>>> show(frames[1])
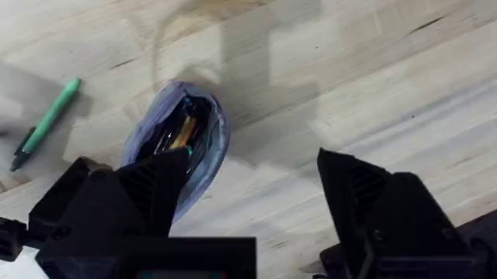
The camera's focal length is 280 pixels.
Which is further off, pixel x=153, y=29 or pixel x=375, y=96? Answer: pixel x=375, y=96
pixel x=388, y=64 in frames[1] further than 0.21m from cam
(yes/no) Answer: yes
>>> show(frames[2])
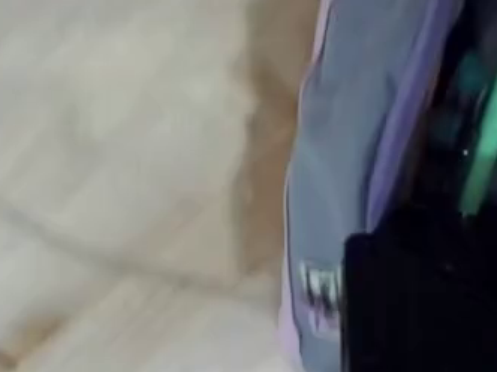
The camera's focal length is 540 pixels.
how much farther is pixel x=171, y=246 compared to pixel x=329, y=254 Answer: 0.066m
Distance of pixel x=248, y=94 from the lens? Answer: 0.261m
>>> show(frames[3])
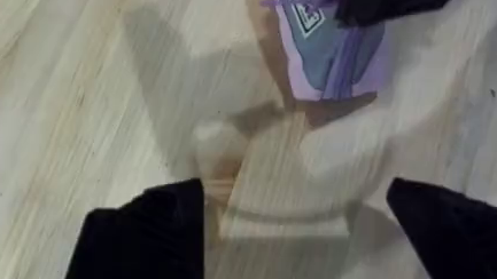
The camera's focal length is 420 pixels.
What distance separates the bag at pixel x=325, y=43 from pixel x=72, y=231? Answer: 0.231m
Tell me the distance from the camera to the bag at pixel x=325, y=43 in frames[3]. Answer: 0.289m
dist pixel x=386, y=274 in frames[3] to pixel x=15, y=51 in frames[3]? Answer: 0.354m
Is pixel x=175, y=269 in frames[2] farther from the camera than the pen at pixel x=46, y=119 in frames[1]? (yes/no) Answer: no
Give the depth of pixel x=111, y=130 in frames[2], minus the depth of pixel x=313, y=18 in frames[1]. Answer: -0.103m
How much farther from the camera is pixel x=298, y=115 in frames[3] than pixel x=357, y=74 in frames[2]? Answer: 0.139m
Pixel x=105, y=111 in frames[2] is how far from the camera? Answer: 0.259m
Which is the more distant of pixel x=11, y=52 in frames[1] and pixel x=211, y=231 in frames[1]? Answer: pixel x=211, y=231 in frames[1]
